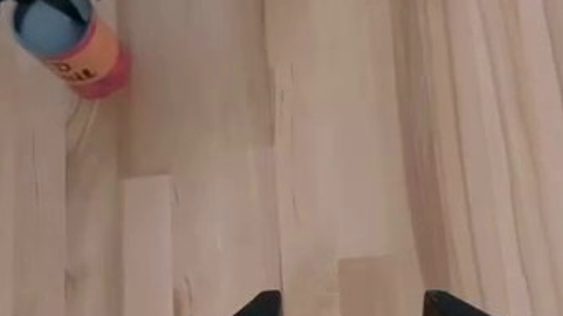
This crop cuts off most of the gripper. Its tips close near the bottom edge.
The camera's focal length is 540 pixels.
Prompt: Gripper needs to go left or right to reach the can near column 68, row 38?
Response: Looks like left.

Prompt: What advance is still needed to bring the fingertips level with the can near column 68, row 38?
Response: Still 32.6 centimetres.

